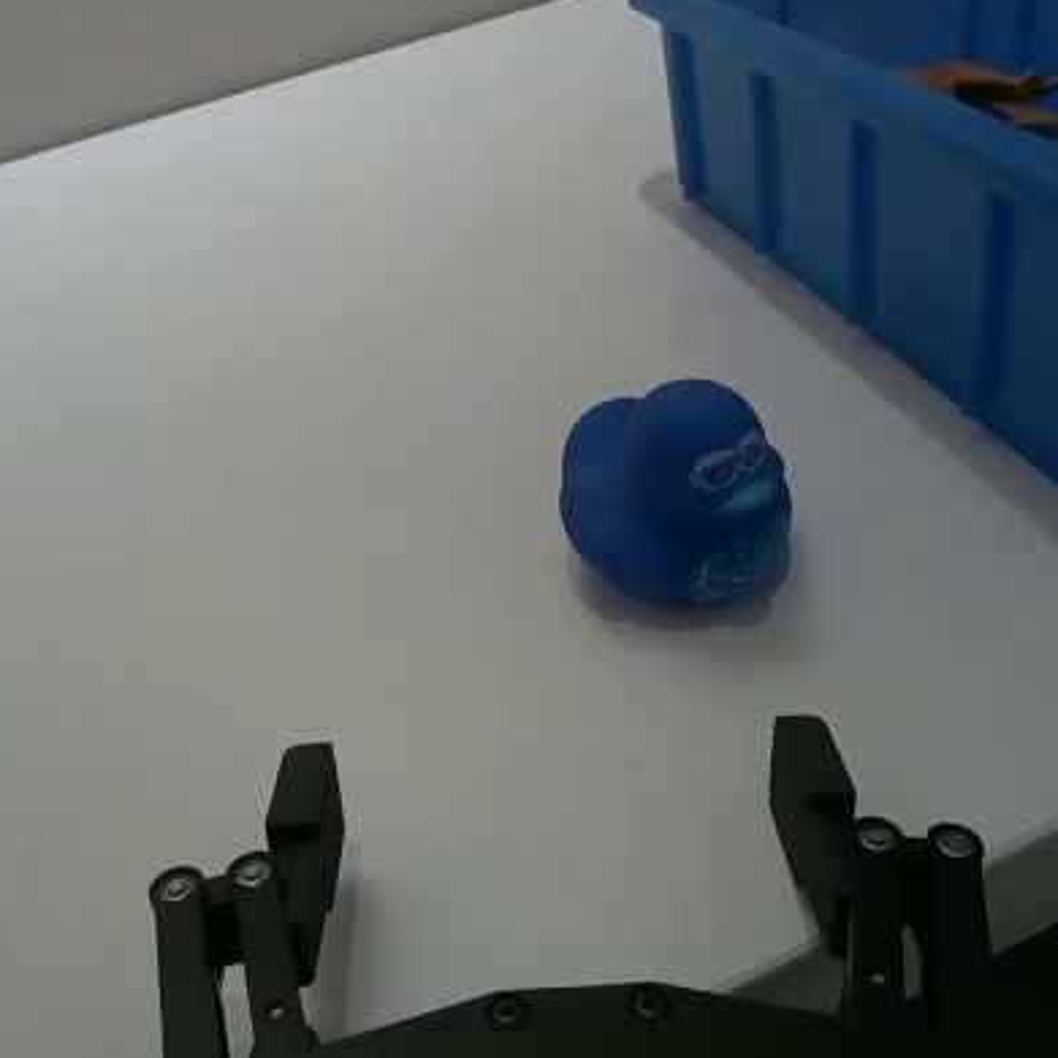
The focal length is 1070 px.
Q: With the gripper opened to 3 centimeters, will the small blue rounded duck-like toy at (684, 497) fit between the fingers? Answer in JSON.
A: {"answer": false}
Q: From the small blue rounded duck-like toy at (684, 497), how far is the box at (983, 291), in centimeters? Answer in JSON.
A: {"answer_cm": 8.1}
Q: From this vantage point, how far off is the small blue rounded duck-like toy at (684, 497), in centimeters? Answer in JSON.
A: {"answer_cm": 19.6}
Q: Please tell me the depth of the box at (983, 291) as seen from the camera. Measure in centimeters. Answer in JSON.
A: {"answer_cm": 22.0}
